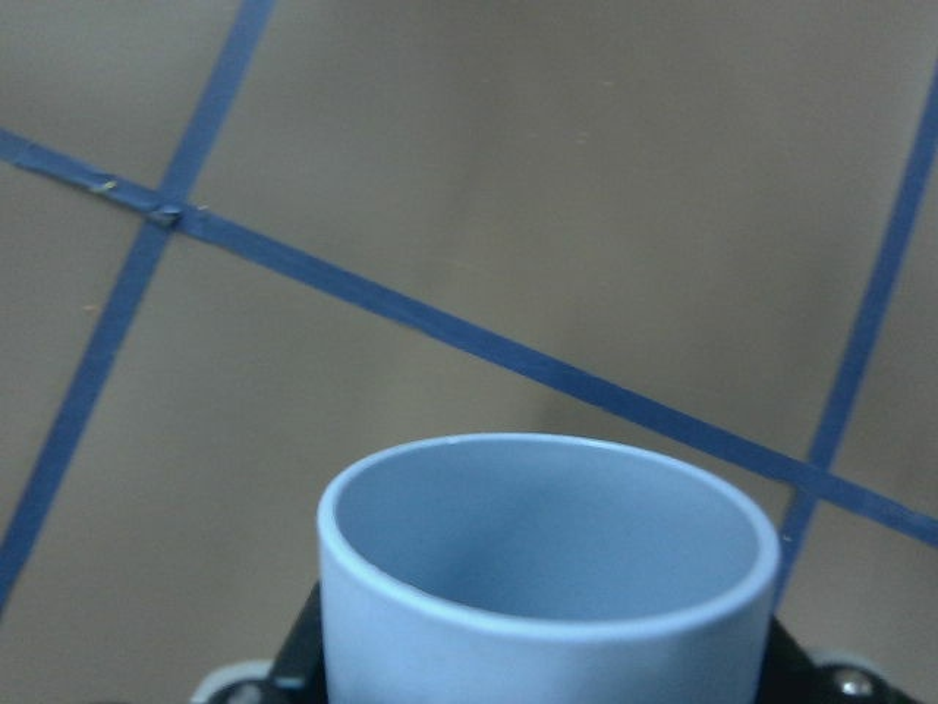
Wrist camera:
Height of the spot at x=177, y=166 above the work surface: 0.0 cm
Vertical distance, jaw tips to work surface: 7.6 cm
